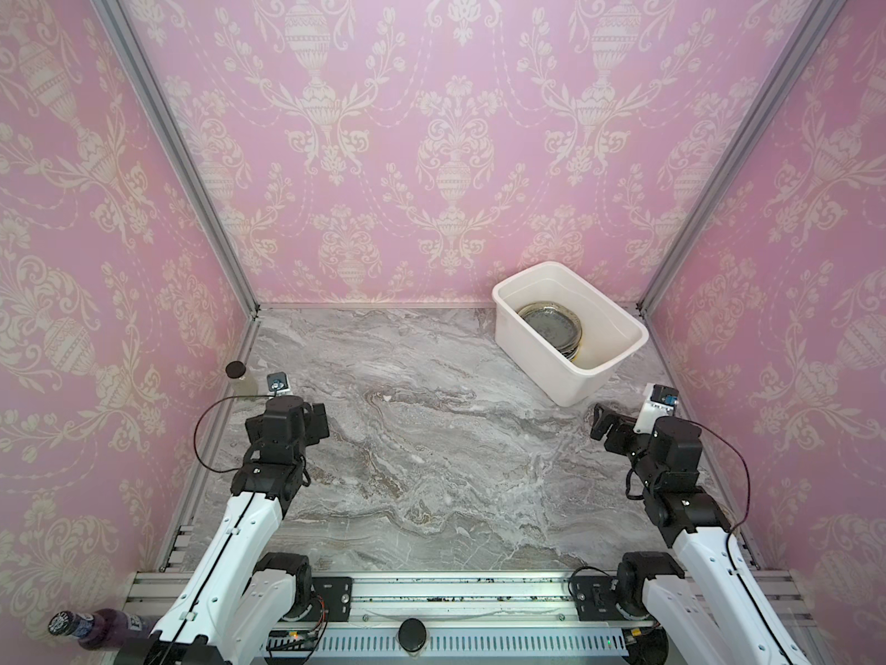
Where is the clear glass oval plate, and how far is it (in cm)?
(562, 328), 111.5 cm
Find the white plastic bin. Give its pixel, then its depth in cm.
(608, 331), 101.1 cm
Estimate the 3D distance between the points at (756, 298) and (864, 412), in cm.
29.3
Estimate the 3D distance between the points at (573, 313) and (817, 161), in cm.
54.2
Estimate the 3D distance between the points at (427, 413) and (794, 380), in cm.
73.9
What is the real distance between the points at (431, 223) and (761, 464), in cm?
90.3
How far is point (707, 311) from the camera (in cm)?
101.7
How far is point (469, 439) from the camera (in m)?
0.964
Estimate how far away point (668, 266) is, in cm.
112.9
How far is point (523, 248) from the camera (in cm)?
111.9
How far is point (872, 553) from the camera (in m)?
0.641
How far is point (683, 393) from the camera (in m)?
1.101
